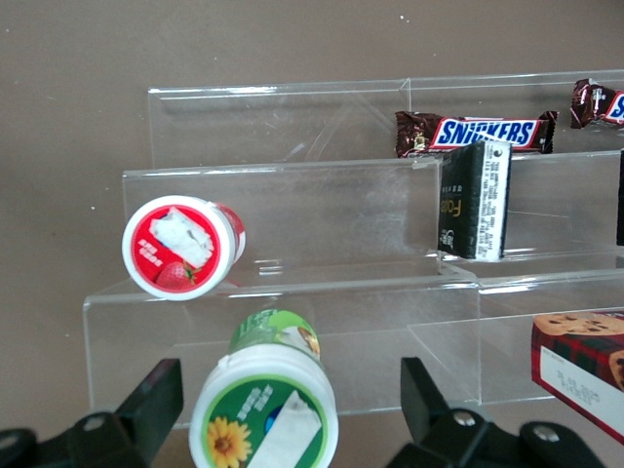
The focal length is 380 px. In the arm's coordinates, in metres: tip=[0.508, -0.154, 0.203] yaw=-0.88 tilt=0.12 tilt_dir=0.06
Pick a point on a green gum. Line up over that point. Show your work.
Green gum: at (265, 414)
Spot straight below the gripper: (293, 363)
Error right in the image ≈ -0.010 m
Error up in the image ≈ -0.010 m
Image right, in the arm's axes = (cos(yaw), sin(yaw)) = (cos(-0.88), sin(-0.88)) = (0.637, -0.771)
Image up, in the arm's axes = (-sin(yaw), cos(yaw)) = (0.771, 0.637)
Move = error right × image right + error up × image up = -0.010 × (0.637, -0.771) + (-0.010) × (0.771, 0.637) = (-0.014, 0.001) m
Target = tip + move = (0.508, -0.154) + (-0.014, 0.001) = (0.494, -0.153) m
Distance to move = √((-0.014)² + 0.001²) = 0.014 m
Lined up to begin with (within 0.02 m)? 0.014 < 0.02, so yes
